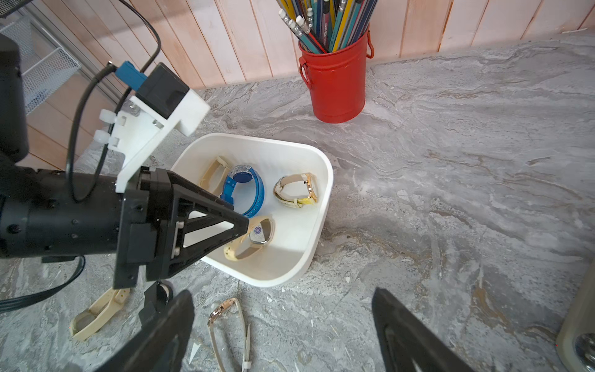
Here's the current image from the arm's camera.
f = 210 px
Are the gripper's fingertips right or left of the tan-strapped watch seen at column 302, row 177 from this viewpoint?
left
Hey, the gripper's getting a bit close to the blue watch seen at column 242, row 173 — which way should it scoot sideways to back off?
right
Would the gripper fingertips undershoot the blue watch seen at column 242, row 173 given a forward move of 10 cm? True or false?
true
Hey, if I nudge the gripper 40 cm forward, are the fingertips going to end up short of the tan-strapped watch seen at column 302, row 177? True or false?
false
